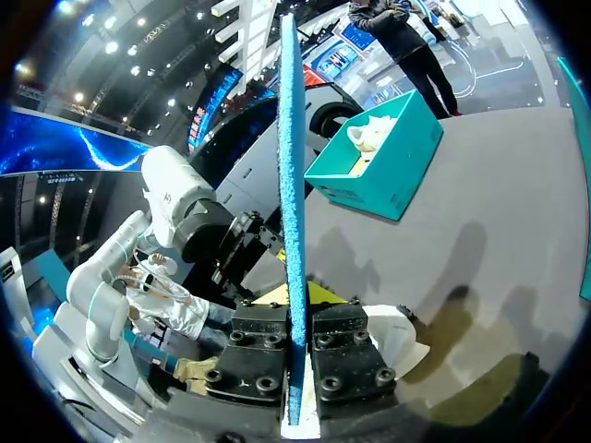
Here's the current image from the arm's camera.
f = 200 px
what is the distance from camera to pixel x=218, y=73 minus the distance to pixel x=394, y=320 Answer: 4.59m
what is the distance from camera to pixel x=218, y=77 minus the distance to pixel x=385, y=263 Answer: 4.47m
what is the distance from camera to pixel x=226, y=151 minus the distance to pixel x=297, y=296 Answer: 2.37m
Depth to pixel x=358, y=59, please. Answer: 4.79m
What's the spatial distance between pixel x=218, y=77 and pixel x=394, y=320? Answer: 7.02m
